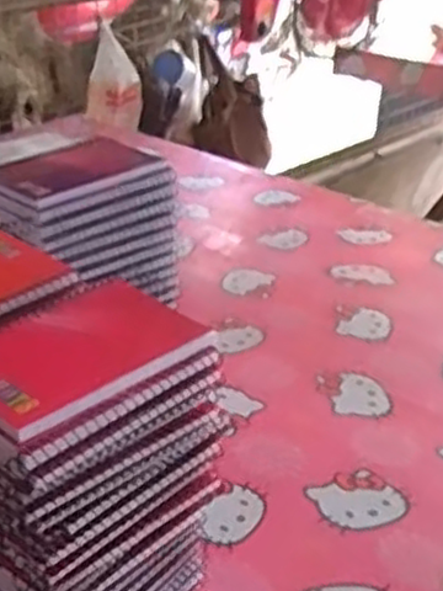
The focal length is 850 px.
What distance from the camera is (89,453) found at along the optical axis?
401 mm

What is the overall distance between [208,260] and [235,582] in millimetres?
619

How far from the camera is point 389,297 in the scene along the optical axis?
1122 mm

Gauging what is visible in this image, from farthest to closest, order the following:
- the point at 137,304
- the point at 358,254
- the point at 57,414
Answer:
the point at 358,254 → the point at 137,304 → the point at 57,414

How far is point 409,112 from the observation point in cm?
282.6

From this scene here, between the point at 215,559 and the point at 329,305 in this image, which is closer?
the point at 215,559

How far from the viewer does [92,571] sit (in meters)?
0.441

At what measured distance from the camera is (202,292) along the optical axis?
3.633ft

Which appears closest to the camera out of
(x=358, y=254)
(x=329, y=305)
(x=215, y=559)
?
(x=215, y=559)

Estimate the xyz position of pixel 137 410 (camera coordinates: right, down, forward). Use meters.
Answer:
(-0.042, 0.058, 0.420)

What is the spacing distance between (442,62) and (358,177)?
41.0 centimetres

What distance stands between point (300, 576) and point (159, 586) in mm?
198

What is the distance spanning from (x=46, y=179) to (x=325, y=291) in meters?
0.552

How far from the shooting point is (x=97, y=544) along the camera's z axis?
434mm

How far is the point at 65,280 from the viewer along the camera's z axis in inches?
19.75

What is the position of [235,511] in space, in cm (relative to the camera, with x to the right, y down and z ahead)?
(1.3, 19.1, 73.8)

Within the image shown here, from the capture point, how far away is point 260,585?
0.661 m

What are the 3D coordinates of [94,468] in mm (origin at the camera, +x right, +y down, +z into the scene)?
(-63, 86, 410)

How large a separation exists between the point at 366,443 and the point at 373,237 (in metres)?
0.505

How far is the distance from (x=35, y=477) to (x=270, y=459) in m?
0.452

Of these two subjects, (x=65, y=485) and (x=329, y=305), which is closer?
(x=65, y=485)

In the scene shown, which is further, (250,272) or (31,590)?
(250,272)

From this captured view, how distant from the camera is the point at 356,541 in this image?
71.5 cm
